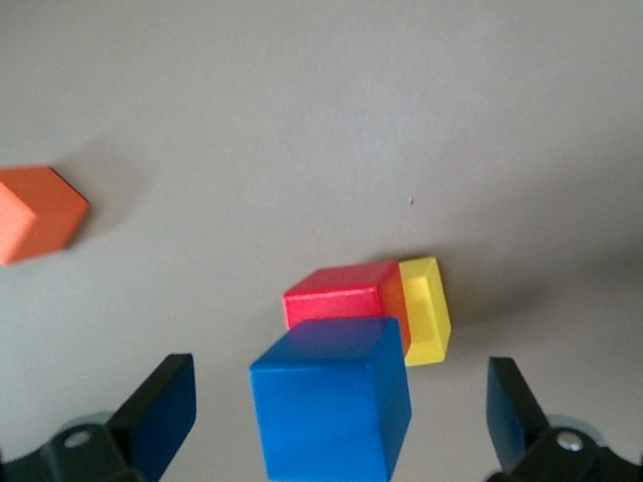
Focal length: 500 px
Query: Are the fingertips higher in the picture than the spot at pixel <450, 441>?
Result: yes
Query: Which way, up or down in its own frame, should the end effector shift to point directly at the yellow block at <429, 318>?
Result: down
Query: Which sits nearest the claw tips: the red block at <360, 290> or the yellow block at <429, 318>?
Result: red block
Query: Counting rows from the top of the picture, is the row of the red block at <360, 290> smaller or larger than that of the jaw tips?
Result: smaller
